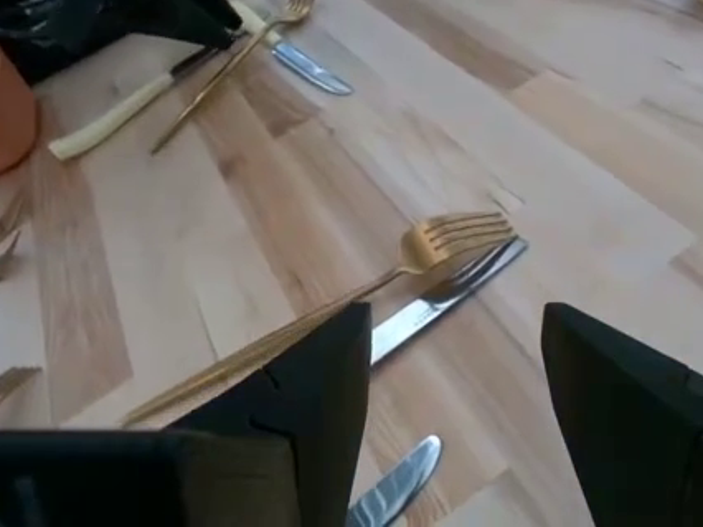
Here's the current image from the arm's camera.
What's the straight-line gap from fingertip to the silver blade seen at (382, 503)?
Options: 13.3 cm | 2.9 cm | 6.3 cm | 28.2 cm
13.3 cm

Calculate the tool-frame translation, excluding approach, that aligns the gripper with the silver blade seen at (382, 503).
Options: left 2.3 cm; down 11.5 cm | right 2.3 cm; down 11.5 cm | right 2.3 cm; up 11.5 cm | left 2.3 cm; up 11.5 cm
left 2.3 cm; down 11.5 cm

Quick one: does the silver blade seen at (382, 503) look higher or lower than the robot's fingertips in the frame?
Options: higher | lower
lower

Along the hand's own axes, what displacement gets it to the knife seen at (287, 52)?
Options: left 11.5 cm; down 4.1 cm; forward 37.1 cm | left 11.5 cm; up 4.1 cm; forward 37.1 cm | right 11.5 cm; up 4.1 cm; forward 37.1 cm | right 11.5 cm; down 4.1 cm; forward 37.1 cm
left 11.5 cm; up 4.1 cm; forward 37.1 cm

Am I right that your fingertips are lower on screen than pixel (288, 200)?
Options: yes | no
yes

